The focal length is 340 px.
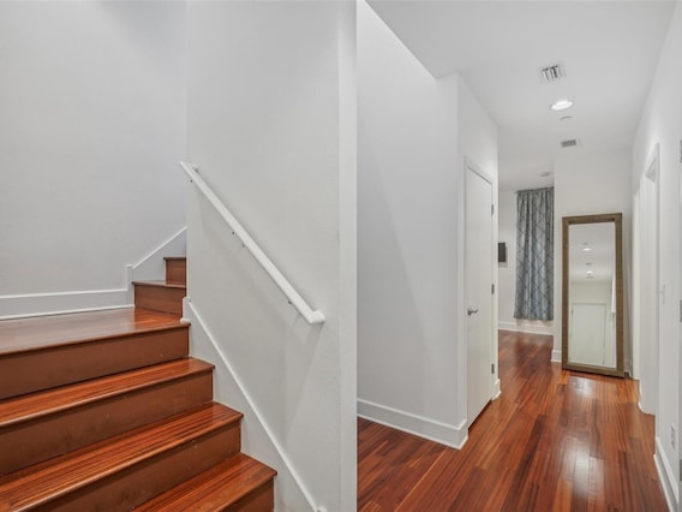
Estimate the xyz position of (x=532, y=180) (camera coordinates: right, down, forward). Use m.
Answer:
(3.24, -1.27, 5.53)

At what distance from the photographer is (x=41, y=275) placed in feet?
8.54

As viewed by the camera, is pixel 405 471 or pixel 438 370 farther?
pixel 438 370

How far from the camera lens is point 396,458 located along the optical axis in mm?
2233

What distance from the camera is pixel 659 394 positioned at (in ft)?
7.11

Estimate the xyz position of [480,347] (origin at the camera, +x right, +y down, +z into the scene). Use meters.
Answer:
(1.24, 0.81, 2.91)

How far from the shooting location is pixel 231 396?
1.84m

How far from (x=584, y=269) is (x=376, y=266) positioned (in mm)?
3010

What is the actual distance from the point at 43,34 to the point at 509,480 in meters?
4.42

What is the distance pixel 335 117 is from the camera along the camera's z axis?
1429 mm

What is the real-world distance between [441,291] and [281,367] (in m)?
1.37

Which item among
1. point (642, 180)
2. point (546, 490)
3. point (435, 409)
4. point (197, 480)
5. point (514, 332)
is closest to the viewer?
point (197, 480)

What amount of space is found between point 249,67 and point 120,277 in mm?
2200

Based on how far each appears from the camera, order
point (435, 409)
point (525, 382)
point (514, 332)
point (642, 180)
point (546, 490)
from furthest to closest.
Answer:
point (514, 332), point (525, 382), point (642, 180), point (435, 409), point (546, 490)

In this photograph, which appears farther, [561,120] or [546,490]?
[561,120]

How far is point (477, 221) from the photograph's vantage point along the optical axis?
2.82 meters

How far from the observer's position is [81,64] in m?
2.76

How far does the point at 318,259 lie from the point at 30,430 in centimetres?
129

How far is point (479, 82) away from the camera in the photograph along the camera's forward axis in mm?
2594

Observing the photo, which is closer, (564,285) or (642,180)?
(642,180)

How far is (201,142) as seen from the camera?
7.01ft

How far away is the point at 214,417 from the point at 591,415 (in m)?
3.04

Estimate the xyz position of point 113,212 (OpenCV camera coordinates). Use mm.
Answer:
(-1952, -377, 2984)
